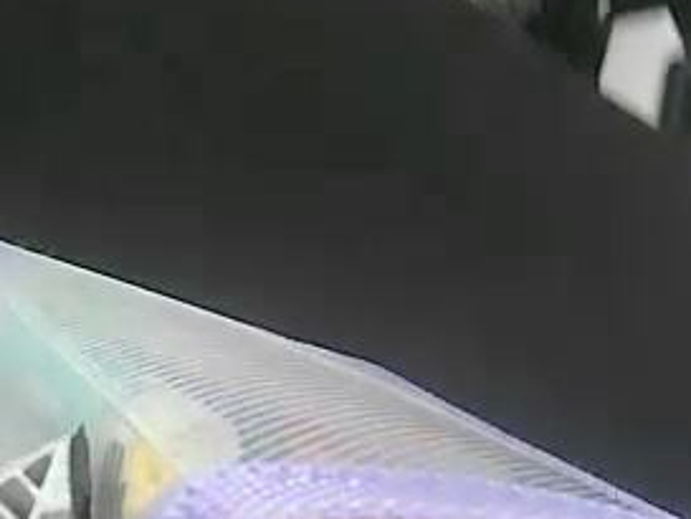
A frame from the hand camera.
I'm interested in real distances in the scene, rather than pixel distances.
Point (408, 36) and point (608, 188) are 4.1 inches apart.
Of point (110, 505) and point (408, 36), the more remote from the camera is point (408, 36).
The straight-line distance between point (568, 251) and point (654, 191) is 2.4 inches.
